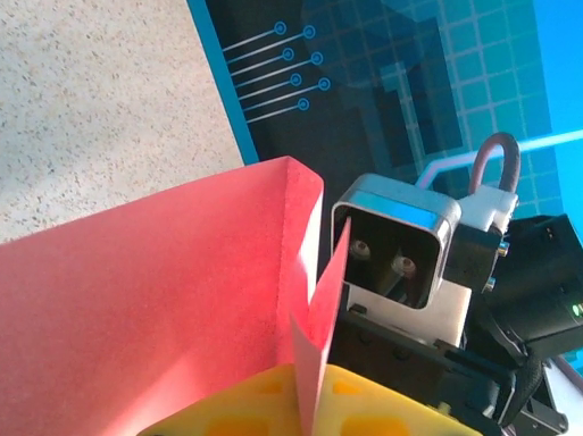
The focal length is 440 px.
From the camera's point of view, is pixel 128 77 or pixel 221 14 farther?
pixel 221 14

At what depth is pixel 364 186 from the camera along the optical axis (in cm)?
16.5

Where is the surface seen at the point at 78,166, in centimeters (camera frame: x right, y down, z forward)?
(-17.8, -4.3, 37.4)

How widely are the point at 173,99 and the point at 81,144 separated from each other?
16.2cm

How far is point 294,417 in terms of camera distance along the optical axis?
0.068m

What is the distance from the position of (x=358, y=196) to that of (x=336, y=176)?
533 mm

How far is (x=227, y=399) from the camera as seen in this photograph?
7.4cm

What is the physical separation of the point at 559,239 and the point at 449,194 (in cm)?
44.2

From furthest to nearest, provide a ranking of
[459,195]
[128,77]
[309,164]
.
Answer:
[309,164] > [459,195] > [128,77]

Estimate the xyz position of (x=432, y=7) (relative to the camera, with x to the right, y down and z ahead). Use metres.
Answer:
(0.183, -0.273, 0.570)

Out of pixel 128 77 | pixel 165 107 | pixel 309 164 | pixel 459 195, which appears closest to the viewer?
pixel 128 77

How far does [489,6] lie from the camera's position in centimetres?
54.9

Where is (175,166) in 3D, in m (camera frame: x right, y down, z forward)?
(-0.129, -0.057, 0.497)

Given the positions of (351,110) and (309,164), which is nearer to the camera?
(351,110)

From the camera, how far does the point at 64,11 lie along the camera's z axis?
0.393m

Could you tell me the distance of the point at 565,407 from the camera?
0.287 m

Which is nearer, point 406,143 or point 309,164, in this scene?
point 406,143

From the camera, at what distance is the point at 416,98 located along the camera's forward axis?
2.012 feet

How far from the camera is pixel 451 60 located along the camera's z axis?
58.3 centimetres

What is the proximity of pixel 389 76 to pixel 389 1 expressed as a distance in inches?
3.74

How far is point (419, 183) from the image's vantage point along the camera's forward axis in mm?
650

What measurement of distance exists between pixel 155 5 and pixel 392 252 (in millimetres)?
485

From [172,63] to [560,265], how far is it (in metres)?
0.470
